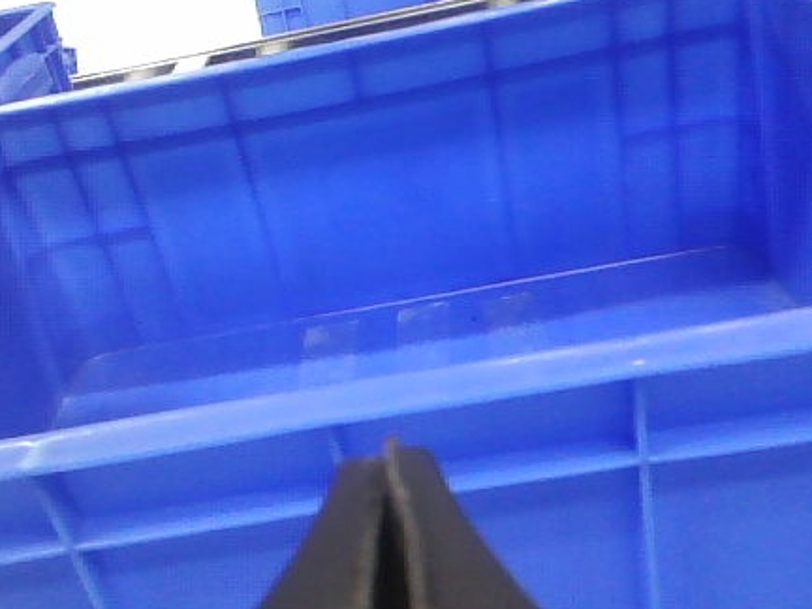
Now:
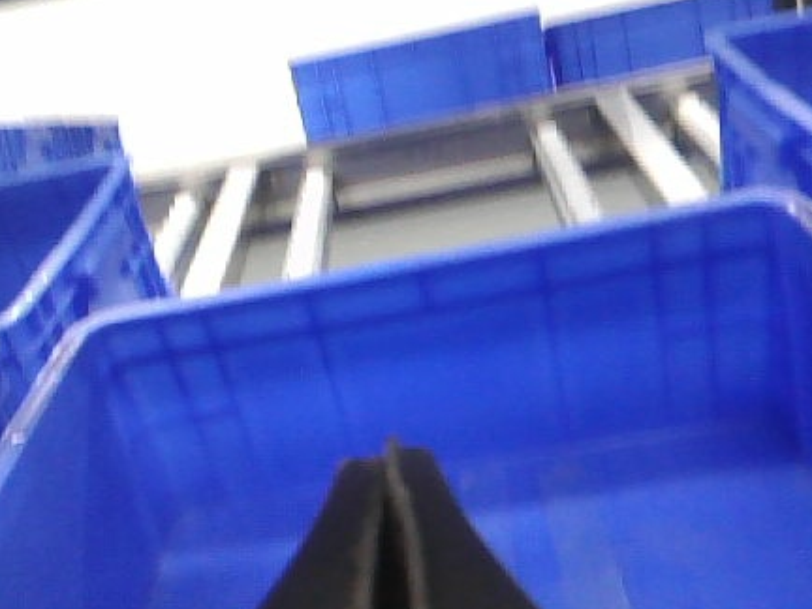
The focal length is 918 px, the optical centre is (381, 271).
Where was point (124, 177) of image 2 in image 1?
[45, 20]
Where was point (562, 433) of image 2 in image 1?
[511, 257]
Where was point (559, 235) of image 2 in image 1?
[506, 12]
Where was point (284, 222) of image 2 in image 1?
hidden
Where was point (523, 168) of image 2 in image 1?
hidden
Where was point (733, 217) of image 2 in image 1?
out of view
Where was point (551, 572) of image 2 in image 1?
hidden
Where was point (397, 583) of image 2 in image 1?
on the gripper
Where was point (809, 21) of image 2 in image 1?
out of view
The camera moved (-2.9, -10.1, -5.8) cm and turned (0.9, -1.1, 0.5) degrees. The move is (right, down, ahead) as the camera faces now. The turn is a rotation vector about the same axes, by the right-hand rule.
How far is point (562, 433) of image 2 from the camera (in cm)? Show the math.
Match in image 1: (511, 257)
Lens distortion: small
With the camera's turn undone = (511, 257) rotated by (-0.9, 1.1, -0.5) degrees = (529, 270)
Disparity in y = 270 - 433 = -163 px
Pixels from centre = 270 - 271 = -1 px
Depth = (focal length × move down - pixels from centre × move ahead) / disparity = (918 × (-10.1) - (-1) × (-5.8)) / (-163) = (-9271.8 - 5.8) / (-163) = -9277.6 / (-163) = 56.9 cm
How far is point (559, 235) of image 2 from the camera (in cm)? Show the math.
Match in image 1: (506, 12)
Lens distortion: small
With the camera's turn undone = (506, 12) rotated by (-0.9, 1.1, -0.5) degrees = (521, 26)
Disparity in y = 26 - 235 = -209 px
Pixels from centre = 26 - 271 = -245 px
Depth = (focal length × move down - pixels from centre × move ahead) / disparity = (918 × (-10.1) - (-245) × (-5.8)) / (-209) = (-9271.8 - 1421) / (-209) = -10692.8 / (-209) = 51.2 cm
